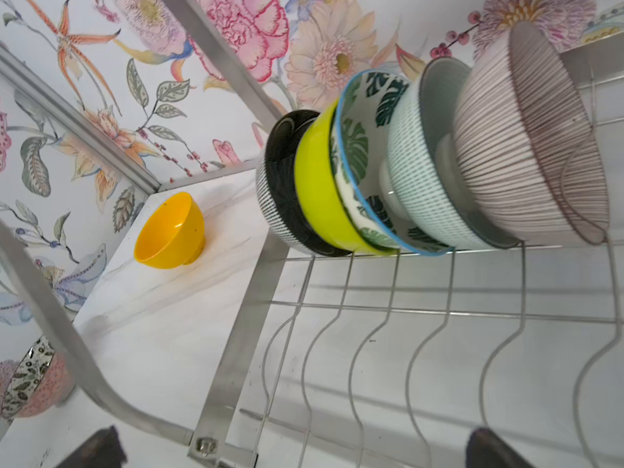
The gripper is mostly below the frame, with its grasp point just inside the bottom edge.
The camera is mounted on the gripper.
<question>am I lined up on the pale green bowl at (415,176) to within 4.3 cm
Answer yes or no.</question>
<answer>No.</answer>
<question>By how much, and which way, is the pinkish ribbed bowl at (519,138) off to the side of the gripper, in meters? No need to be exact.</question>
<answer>Right by 0.10 m.</answer>
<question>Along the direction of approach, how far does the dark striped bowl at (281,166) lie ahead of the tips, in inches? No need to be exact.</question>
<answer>8 in.</answer>
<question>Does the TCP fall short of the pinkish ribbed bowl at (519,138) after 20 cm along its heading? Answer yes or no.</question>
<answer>No.</answer>
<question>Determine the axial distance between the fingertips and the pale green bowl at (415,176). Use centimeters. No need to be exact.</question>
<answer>12 cm.</answer>
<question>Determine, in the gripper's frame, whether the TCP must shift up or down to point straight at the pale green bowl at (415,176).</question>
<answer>Up.</answer>
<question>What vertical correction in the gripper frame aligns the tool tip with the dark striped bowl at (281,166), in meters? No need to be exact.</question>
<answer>Up by 0.02 m.</answer>
